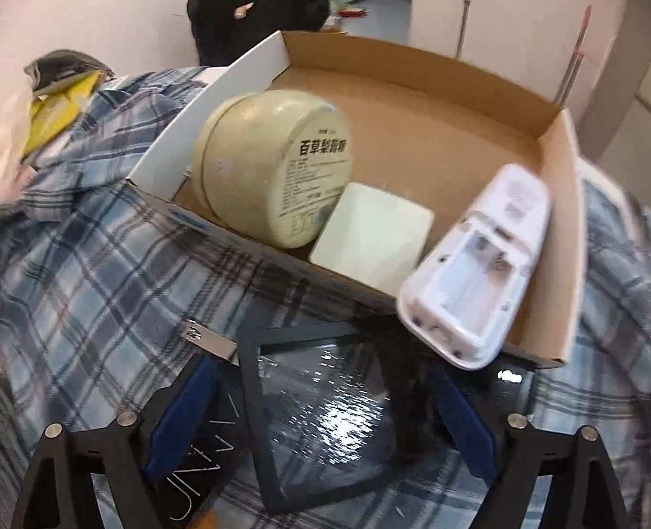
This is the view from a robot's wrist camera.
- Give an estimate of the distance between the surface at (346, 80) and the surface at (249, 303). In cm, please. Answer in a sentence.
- The surface at (346, 80) and the surface at (249, 303) sit about 19.2 cm from each other.
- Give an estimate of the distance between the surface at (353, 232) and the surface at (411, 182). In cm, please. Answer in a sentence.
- The surface at (353, 232) and the surface at (411, 182) sit about 6.0 cm from each other.
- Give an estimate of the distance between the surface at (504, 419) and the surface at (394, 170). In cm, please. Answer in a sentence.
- The surface at (504, 419) and the surface at (394, 170) sit about 14.4 cm from each other.
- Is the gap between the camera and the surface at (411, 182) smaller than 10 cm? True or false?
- False
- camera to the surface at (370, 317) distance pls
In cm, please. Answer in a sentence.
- The surface at (370, 317) has a depth from the camera of 12.5 cm.
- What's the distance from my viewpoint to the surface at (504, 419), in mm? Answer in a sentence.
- In camera coordinates, the surface at (504, 419) has a depth of 66 mm.
